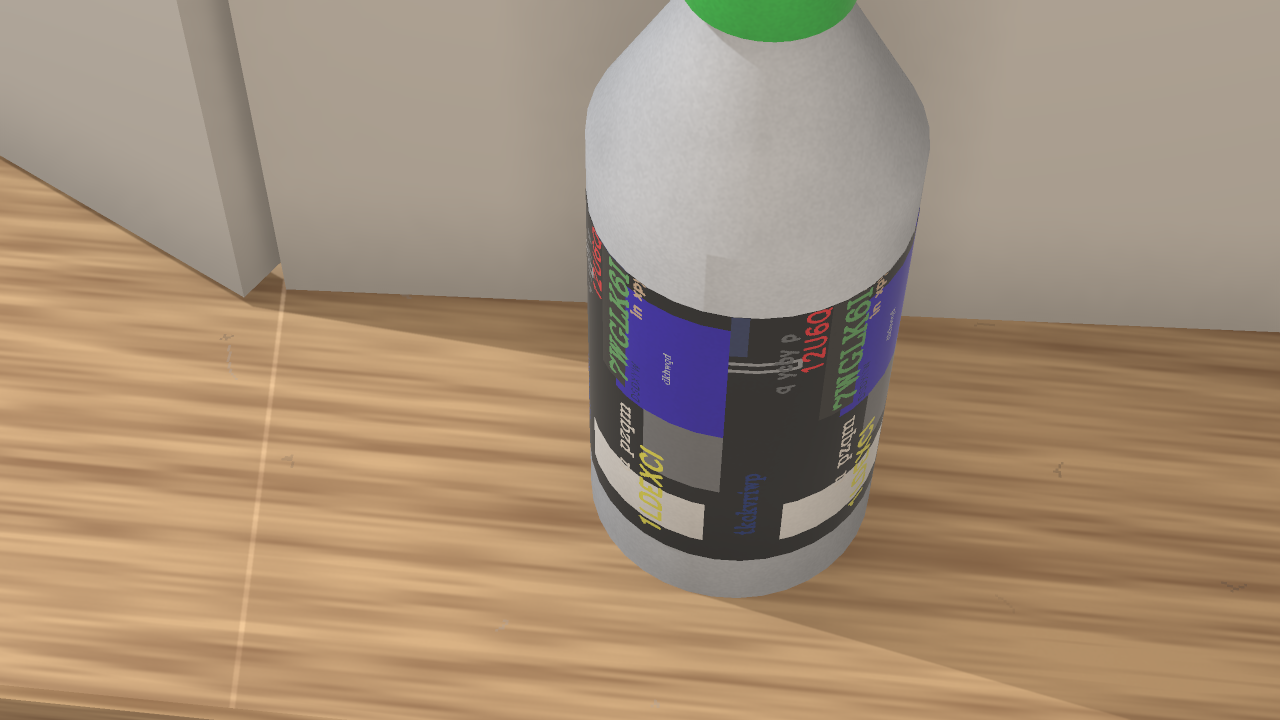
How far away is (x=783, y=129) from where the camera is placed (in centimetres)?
33.8

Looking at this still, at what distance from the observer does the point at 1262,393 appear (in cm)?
46.9

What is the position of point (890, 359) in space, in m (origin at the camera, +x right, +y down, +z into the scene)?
(0.049, 0.000, 0.400)

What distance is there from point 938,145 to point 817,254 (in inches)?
3.86

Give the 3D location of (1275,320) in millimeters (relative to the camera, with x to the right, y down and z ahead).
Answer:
(148, -9, 477)

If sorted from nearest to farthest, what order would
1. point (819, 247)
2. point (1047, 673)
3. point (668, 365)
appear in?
1. point (819, 247)
2. point (668, 365)
3. point (1047, 673)

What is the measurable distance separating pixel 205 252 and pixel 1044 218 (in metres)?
0.191

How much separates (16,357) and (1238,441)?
10.98 inches

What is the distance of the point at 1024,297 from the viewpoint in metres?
0.474

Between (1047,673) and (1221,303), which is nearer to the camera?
(1047,673)

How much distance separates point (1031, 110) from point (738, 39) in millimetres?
115

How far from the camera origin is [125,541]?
1.450 feet

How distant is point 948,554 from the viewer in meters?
0.442

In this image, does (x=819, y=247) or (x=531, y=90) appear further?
(x=531, y=90)

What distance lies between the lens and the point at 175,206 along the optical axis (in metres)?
0.468

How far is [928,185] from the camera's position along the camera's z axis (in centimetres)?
44.6

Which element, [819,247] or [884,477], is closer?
[819,247]

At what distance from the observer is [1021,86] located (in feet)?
1.381

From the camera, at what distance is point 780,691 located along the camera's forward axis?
421 millimetres

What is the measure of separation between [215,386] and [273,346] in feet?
0.055

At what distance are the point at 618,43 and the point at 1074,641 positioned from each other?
0.156 metres

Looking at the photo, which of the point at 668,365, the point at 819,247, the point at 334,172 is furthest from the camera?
the point at 334,172

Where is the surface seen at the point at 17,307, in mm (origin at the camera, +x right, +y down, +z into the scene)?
(-146, -12, 481)
